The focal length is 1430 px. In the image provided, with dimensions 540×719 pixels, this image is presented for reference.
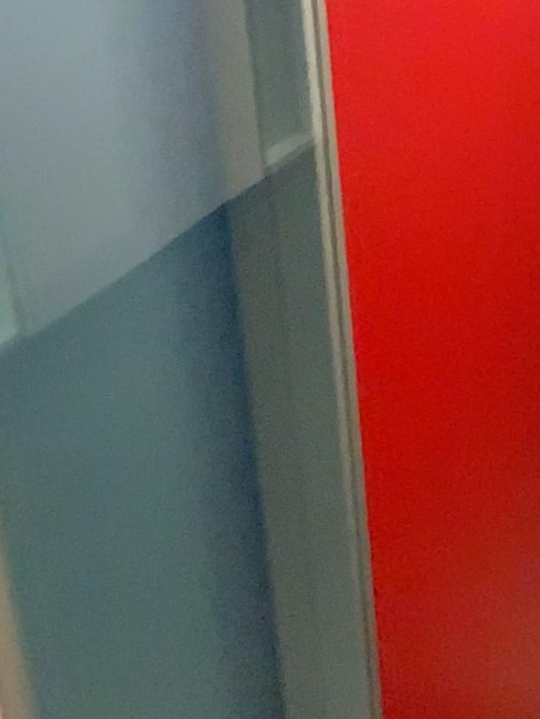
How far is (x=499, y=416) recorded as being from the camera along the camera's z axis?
5.28 feet

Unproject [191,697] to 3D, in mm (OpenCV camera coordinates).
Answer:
(-65, 283, 1212)

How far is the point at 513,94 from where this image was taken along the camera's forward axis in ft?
5.08

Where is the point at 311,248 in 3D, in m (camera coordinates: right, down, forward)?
(0.03, -0.09, 1.11)

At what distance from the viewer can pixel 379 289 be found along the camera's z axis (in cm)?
122

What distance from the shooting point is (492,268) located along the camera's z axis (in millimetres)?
1536

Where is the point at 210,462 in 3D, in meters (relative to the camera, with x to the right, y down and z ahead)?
(-0.05, 0.09, 1.20)

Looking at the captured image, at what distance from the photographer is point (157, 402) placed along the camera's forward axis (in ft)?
3.69

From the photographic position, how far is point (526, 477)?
173cm

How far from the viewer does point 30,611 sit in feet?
3.07

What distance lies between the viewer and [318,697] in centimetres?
130

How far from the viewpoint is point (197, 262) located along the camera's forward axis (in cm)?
114
